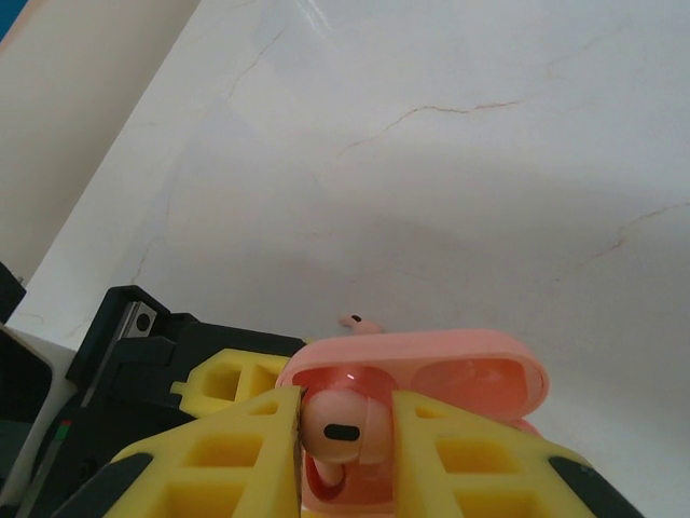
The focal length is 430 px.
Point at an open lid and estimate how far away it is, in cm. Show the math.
Position in the image: (464, 371)
Opposite edges: (304, 348), (548, 383)
Size in pixels = sqrt((548 - 304)**2 + (383 - 348)**2) = 246 px
True size ~ 5.4 cm
Distance from the camera = focal length * true size / size in pixels = 430 * 5.4 / 246 = 9.4 cm
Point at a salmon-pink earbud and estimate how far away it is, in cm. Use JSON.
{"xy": [340, 426], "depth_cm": 8.6}
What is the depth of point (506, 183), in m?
0.24
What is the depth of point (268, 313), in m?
0.30
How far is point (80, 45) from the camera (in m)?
0.53
